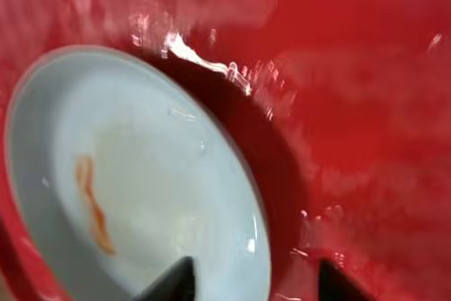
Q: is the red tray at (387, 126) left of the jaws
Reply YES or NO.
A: NO
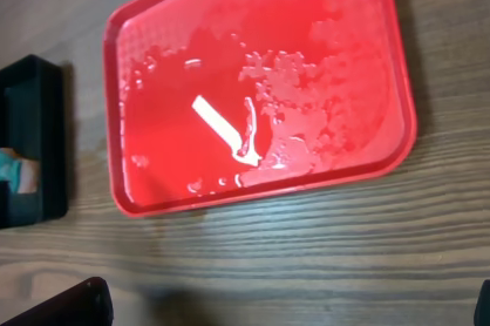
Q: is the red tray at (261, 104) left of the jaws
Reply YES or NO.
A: YES
